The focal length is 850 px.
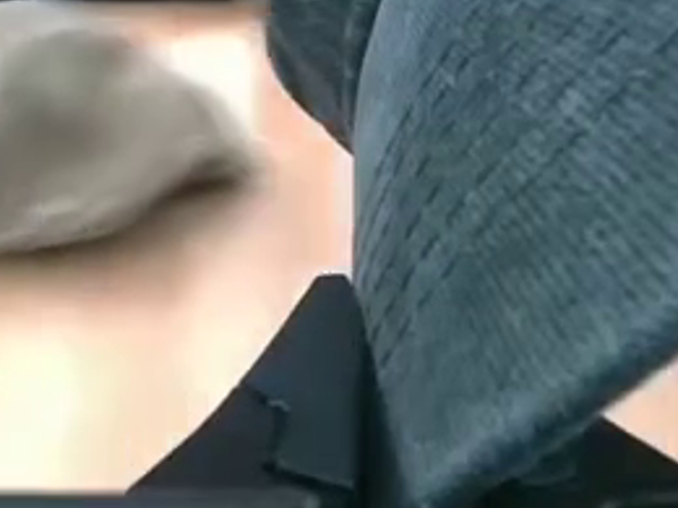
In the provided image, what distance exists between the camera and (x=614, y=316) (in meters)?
0.065

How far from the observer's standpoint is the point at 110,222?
40.1cm

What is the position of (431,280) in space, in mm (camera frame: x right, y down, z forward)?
(9, 2, 81)

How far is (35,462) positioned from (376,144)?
287 millimetres

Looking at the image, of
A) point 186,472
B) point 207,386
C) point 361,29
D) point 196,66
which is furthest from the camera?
point 196,66

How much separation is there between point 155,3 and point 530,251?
1.914 ft

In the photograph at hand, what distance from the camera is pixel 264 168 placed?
0.481 meters

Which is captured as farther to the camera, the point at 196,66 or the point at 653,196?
the point at 196,66

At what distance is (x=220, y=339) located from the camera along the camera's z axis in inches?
15.34

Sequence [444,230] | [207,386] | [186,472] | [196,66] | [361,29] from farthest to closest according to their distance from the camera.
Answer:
[196,66] → [207,386] → [361,29] → [444,230] → [186,472]

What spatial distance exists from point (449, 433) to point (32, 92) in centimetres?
38.0

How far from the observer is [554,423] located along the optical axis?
0.069 meters

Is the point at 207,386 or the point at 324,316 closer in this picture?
the point at 324,316

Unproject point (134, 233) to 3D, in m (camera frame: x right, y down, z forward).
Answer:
(-0.108, -0.011, 0.434)

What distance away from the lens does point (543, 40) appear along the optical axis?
7.7cm

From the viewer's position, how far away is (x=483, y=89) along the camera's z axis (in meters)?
0.081

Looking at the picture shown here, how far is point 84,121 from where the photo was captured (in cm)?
41.3

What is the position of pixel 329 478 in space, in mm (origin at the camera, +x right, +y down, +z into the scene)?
(-1, 16, 62)

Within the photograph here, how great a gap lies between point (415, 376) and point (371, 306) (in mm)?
12

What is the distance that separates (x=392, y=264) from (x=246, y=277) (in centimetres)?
33.7

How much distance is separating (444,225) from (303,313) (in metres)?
0.021

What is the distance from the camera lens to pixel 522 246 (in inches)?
2.88
